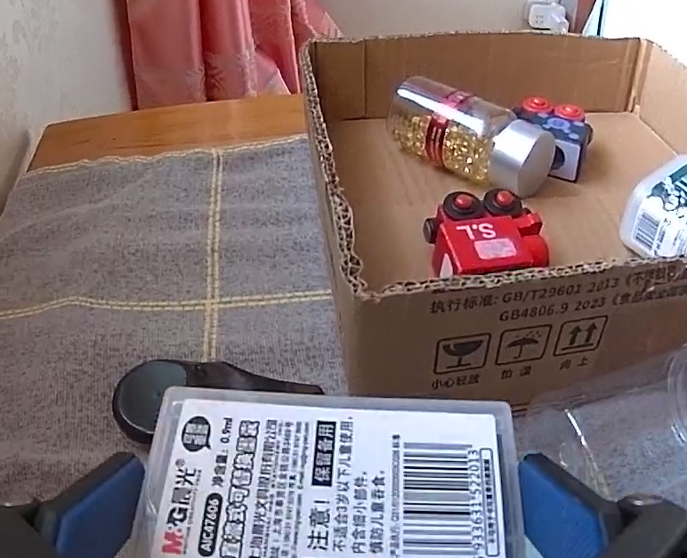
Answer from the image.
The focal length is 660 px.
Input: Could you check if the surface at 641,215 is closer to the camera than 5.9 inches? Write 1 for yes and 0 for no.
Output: 0
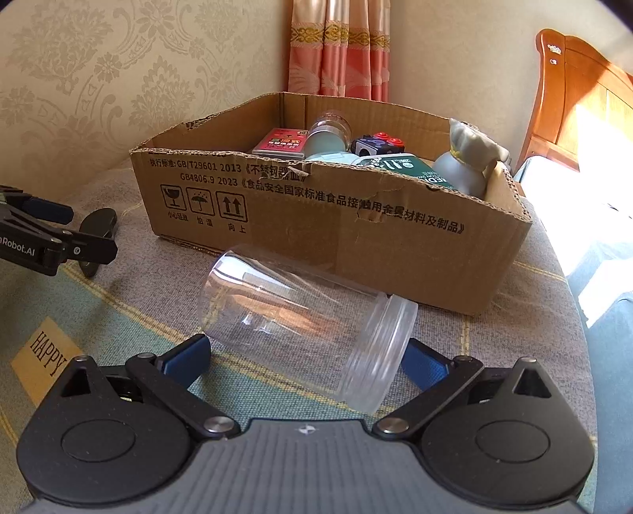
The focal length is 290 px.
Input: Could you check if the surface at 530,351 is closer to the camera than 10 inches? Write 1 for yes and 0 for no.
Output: 1
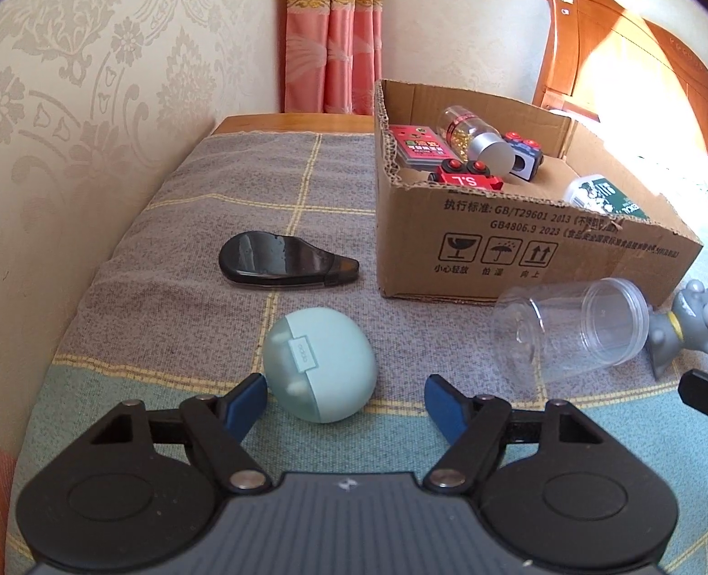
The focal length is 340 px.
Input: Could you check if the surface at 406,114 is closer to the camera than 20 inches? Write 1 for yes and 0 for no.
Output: 1
